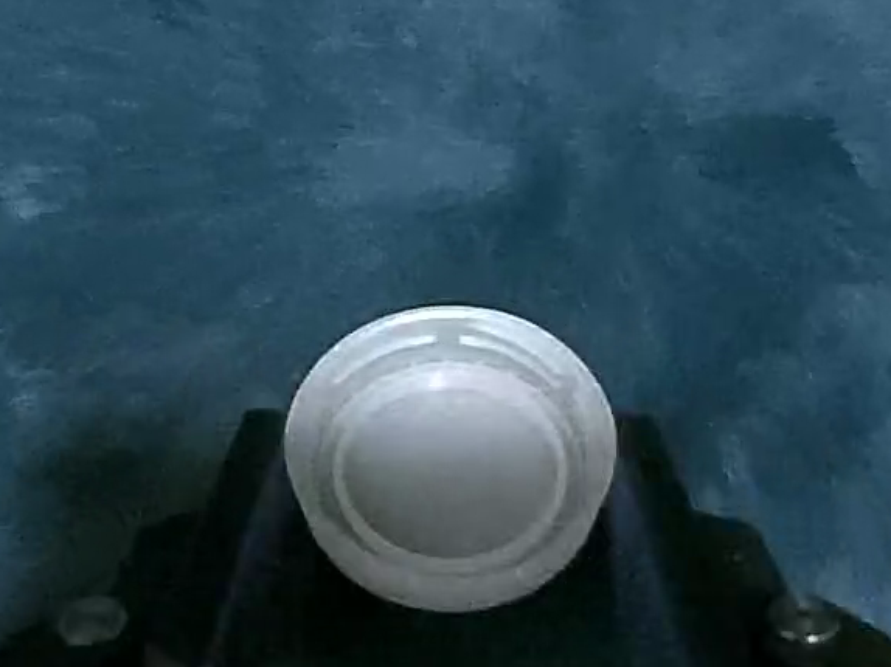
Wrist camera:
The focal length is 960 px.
(1) Tell me how far into the scene the white cap seen at x=447, y=487 sits, measured from the camera.
Solution: 4.7 in
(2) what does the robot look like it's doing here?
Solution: holding a round white dish or lid
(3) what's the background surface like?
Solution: mottled blue surface
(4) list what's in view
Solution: round white dish or lid, black gripper parts, two bolt-like fasteners, blue surface
(5) Does a 0.8 in opening suffice to grasp the white cap seen at x=447, y=487 across its width? (Y/N)
Solution: N
